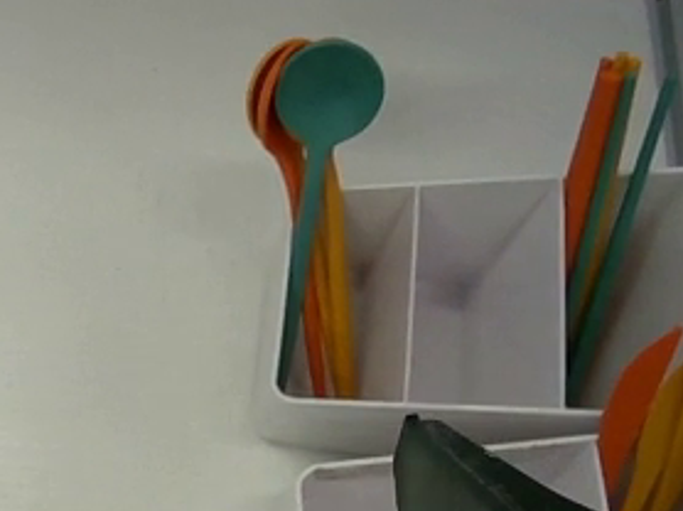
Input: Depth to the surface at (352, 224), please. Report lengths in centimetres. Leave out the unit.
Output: 43.0
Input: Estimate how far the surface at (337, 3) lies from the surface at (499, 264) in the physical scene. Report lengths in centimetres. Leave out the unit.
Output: 18.7
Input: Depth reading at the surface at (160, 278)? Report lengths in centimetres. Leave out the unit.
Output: 45.6
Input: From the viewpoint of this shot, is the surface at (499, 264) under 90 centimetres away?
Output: yep
